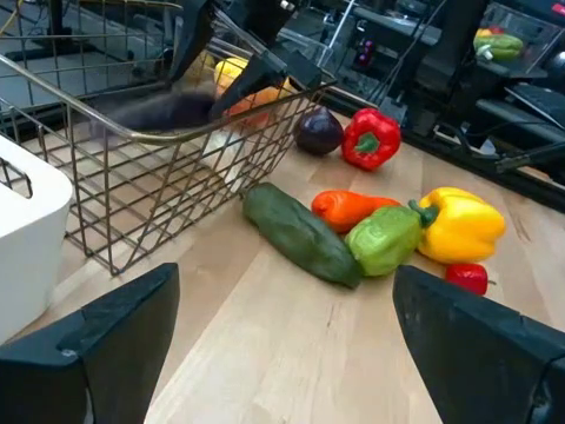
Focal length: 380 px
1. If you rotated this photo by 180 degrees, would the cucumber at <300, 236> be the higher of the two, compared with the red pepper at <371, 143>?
yes
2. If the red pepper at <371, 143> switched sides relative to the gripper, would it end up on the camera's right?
no
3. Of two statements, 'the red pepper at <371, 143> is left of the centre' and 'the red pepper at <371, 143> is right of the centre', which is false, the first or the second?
the first
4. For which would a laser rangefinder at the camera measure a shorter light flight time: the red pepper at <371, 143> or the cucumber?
the cucumber
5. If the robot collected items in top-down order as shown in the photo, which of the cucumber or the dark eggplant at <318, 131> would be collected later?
the cucumber
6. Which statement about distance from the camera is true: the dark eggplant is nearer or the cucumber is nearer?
the cucumber is nearer
